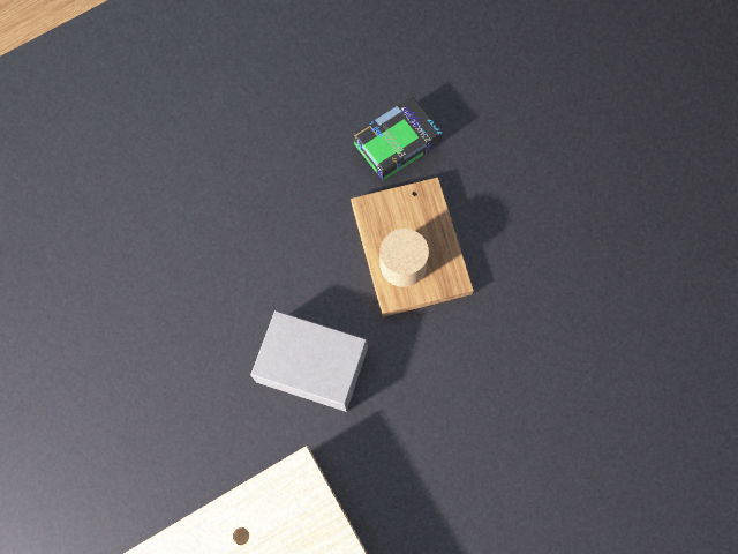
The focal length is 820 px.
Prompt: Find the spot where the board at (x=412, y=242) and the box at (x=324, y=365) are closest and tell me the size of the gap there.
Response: 3 centimeters

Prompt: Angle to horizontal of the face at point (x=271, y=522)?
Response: 0°

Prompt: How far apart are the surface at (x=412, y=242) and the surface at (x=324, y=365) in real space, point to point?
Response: 11 centimeters

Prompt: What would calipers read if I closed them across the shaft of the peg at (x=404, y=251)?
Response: 4 centimeters

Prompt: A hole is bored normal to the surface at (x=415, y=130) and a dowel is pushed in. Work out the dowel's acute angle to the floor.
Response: 90°

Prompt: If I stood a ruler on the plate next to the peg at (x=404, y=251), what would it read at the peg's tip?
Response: 3 centimeters

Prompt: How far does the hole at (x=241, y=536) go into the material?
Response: 1 centimeter

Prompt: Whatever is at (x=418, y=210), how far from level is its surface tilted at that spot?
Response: 0°

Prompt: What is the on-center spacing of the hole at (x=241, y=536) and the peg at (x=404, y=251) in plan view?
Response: 22 centimeters

